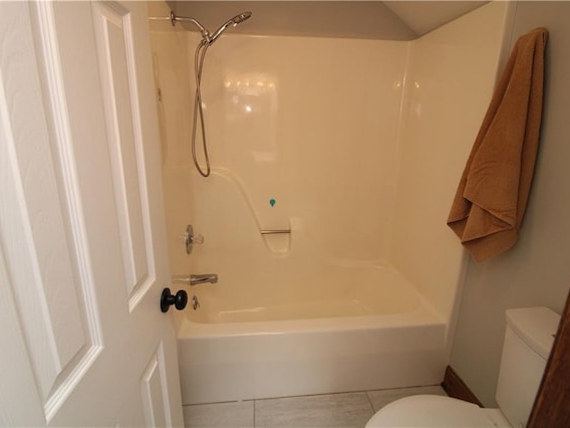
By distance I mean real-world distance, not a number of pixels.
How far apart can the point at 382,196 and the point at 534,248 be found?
103cm

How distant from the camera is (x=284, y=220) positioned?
2.05 meters

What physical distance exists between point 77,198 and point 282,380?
4.57 feet

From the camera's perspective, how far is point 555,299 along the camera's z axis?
102cm

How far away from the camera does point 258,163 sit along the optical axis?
1931 mm

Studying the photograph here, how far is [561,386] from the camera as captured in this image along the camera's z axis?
0.40 m

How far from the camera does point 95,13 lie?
48 cm

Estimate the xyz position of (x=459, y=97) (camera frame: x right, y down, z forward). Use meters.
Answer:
(0.83, -0.55, 1.41)

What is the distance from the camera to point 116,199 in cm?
55

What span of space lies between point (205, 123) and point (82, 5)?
1412 millimetres

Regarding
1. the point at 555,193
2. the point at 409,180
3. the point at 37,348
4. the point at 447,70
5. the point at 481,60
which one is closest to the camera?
the point at 37,348

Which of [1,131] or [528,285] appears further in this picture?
[528,285]

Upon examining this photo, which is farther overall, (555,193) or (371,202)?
(371,202)

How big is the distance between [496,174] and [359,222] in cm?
106

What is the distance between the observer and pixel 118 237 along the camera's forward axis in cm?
56

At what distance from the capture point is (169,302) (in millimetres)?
770

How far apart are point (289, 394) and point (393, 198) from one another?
1.42 meters

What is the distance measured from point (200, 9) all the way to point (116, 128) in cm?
150

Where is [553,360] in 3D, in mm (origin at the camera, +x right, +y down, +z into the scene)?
(367, 200, 407)

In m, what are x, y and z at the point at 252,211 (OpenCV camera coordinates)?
(-0.23, -0.02, 1.97)

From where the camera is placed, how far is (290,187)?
1999 millimetres

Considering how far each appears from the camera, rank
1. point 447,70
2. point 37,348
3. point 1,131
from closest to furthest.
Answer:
1. point 1,131
2. point 37,348
3. point 447,70

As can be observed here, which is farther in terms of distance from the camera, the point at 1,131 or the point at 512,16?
the point at 512,16
